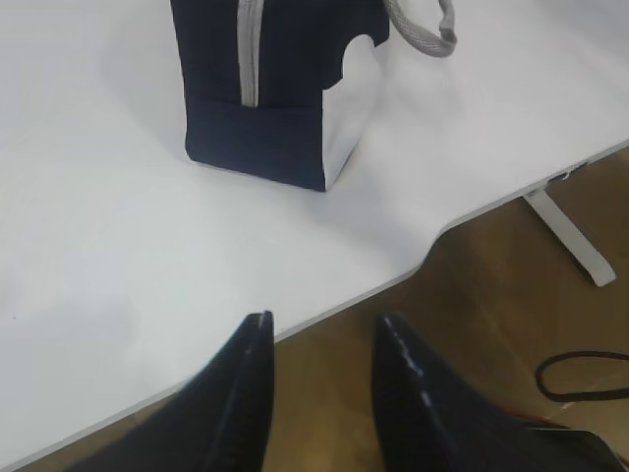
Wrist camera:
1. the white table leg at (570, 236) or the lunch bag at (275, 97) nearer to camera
lunch bag
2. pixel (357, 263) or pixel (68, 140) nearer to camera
pixel (357, 263)
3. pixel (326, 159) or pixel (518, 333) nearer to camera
pixel (326, 159)
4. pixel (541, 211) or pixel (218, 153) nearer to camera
pixel (218, 153)
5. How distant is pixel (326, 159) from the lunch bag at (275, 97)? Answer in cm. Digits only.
7.1
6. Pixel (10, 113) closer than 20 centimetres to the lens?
No
